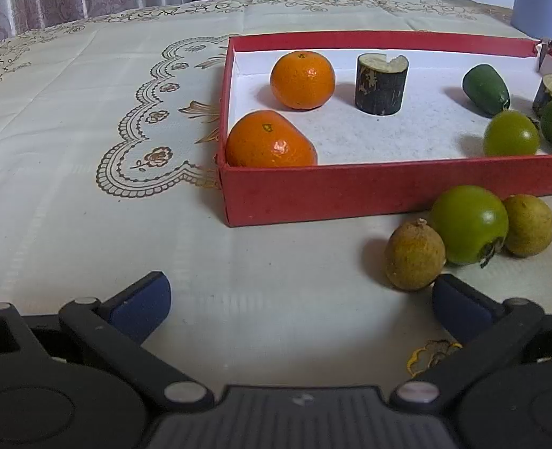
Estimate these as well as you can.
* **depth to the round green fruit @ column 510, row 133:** 0.193 metres
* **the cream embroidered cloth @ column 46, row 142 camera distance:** 0.253 metres
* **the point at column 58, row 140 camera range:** 0.254 metres
